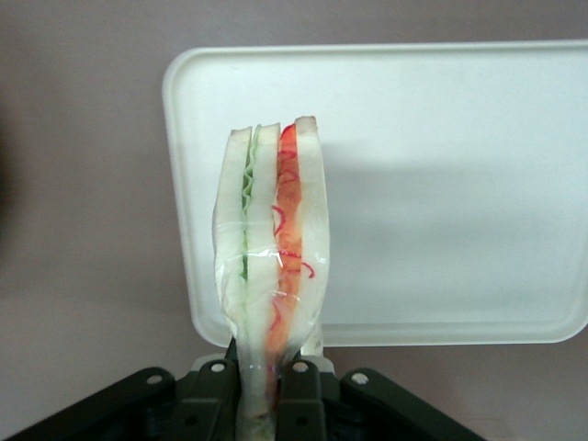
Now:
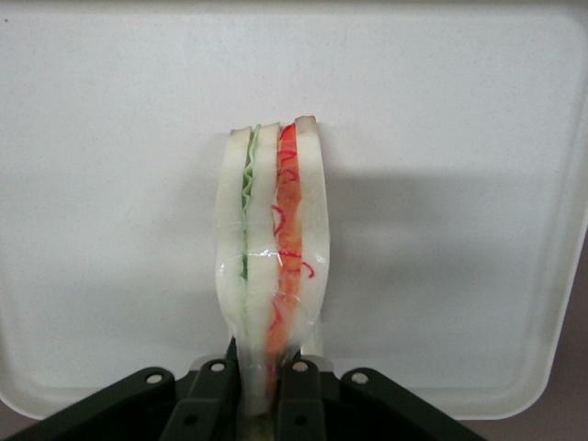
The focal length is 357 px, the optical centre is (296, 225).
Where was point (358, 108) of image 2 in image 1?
[468, 120]
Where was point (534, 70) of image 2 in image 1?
out of view
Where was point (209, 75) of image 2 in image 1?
[367, 99]
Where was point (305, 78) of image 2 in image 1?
[433, 100]
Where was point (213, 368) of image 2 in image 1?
on the gripper
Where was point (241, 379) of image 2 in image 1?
on the gripper
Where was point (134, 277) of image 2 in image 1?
hidden
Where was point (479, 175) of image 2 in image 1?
[549, 165]
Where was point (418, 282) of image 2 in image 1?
[501, 242]
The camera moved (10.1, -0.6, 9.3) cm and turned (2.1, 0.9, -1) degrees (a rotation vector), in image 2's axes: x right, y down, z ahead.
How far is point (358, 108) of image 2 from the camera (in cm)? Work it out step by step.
Match in image 1: (468, 120)
Lens distortion: small
With the camera's turn undone = (468, 120) rotated by (-2.1, -0.9, 1) degrees = (461, 138)
Parallax in x = 461 - 358 = 103 px
Pixels from centre = 461 - 296 = 165 px
Depth = (focal length · move right - pixels from centre · move ahead) / parallax = (357 · 10.1 - 165 · 9.3) / 103 = (3605.7 - 1534.5) / 103 = 2071.2 / 103 = 20.1 cm
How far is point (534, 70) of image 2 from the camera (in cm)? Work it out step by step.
Match in image 1: out of view, so can't triangulate
Depth ≈ 19.2 cm
